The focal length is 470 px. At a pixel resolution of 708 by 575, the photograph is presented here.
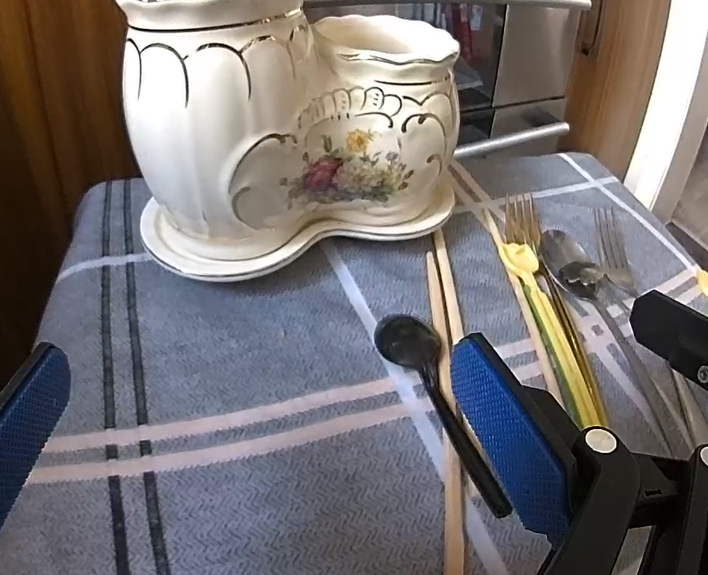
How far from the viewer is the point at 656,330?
0.438 feet

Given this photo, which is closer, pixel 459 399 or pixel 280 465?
pixel 459 399

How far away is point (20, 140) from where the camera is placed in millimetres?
340

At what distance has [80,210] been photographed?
0.282 meters

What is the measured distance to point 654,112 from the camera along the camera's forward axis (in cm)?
93.9

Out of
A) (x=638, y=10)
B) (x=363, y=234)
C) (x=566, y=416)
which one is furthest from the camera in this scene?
(x=638, y=10)

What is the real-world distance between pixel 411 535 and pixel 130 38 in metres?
0.227

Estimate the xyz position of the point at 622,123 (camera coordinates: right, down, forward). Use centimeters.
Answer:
(63.3, -33.6, 90.7)

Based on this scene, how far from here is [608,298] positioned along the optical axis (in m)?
0.261

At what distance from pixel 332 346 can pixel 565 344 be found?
0.393 feet

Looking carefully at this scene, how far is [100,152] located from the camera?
0.395 meters

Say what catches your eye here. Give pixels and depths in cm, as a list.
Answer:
- black spoon (436, 395): 20.9 cm
- blue plaid cloth (246, 441): 18.4 cm
- cream two-pot ceramic utensil holder (282, 121): 17.9 cm

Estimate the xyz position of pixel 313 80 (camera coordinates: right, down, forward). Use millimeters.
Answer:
(-15, -88, 186)

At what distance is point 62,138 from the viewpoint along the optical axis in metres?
0.364

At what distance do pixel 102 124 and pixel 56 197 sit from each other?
0.305 ft

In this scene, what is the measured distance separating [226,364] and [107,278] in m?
0.093

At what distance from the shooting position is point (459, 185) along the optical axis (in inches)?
13.12

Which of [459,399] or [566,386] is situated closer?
[459,399]
